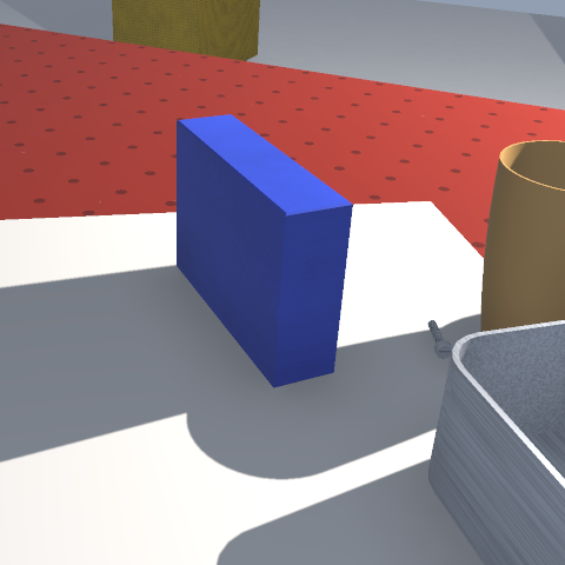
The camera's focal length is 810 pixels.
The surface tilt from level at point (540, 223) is 88 degrees.
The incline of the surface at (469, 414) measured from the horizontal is 90 degrees.
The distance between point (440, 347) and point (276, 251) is 99 mm.
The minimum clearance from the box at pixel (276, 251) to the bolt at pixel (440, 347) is 49 mm.
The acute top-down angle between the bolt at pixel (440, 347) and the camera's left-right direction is 85 degrees.
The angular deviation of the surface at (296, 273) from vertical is 0 degrees.
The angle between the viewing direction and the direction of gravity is 61 degrees.
